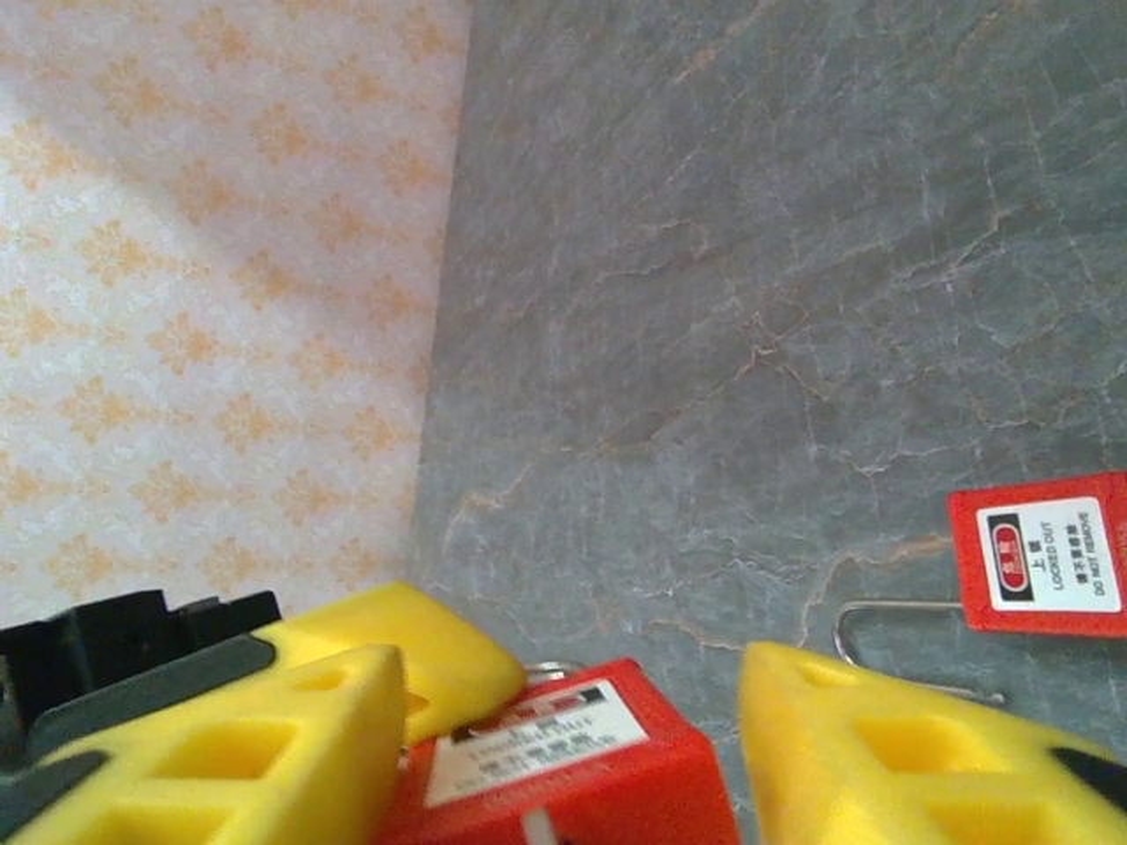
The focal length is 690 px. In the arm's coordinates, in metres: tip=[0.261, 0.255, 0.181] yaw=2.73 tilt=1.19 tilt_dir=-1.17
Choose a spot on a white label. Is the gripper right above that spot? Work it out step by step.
White label: at (1046, 550)
Where the gripper would land: (606, 673)
Offset right in the picture ≈ -0.010 m, ignoring height (the point only appears right of the landing spot because of the viewpoint)
Offset up in the picture ≈ 0.021 m
Picture right, in the arm's axes = (cos(yaw), sin(yaw)) = (cos(2.73), sin(2.73)) = (-0.916, 0.400)
Picture up, in the arm's axes = (-sin(yaw), cos(yaw)) = (-0.400, -0.916)
Move = offset right × picture right + offset up × picture up = -0.010 × (-0.916, 0.400) + 0.021 × (-0.400, -0.916) = (0.001, -0.023) m
Goal = tip + move = (0.261, 0.255) + (0.001, -0.023) = (0.262, 0.232) m
Length of the move = √(0.001² + (-0.023)²) = 0.023 m
Lined up (within 0.02 m)? 0.023 ≥ 0.02, so no
